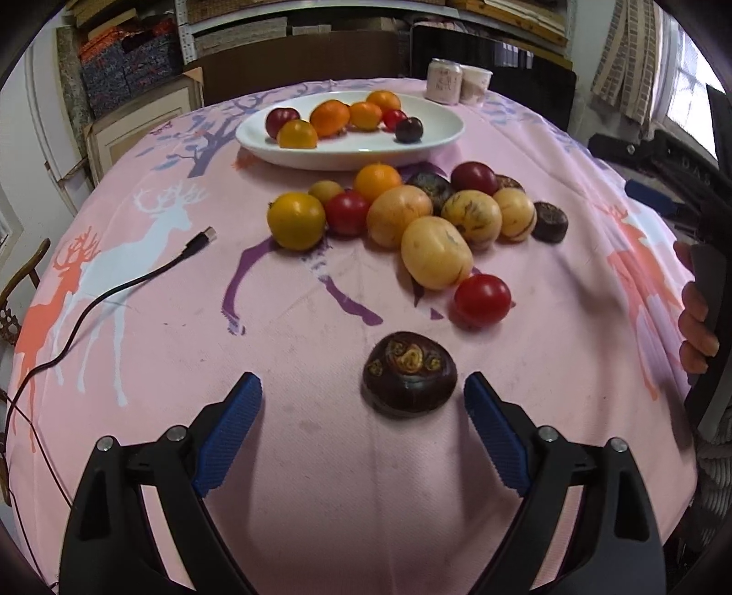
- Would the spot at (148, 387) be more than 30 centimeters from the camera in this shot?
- no
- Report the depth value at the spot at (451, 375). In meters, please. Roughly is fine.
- 0.11 meters
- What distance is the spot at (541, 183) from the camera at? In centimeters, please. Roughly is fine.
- 25 centimeters
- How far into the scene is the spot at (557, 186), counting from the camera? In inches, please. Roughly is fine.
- 10 inches
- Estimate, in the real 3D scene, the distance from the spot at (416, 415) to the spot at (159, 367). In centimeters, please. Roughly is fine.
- 14 centimeters
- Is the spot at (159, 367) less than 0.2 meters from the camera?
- yes
